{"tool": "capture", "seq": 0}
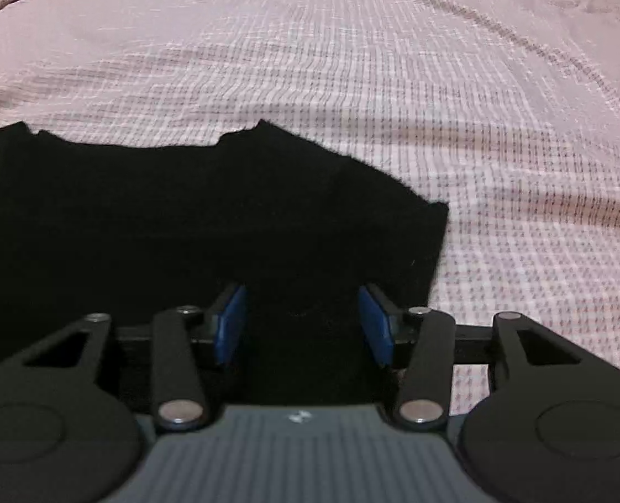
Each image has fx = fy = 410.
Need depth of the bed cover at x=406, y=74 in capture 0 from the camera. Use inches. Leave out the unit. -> 12.9
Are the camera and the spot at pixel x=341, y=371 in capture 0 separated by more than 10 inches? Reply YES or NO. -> NO
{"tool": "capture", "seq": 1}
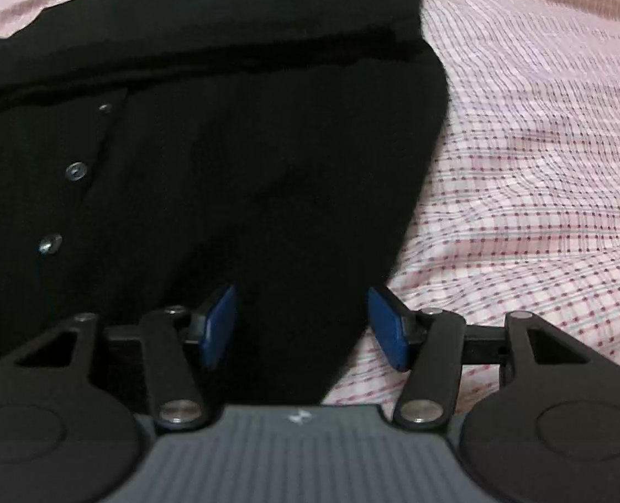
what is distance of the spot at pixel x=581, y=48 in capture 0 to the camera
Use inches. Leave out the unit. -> 16.1
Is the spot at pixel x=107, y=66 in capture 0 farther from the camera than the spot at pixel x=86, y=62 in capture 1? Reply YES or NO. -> YES
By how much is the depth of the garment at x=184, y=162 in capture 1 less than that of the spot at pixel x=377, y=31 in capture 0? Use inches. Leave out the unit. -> 7.0
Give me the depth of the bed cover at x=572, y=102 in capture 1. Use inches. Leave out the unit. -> 8.8
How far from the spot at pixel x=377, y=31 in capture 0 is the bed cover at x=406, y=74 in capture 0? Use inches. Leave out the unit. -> 4.1
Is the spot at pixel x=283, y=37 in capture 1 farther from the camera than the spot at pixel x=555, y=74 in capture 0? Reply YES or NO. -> NO
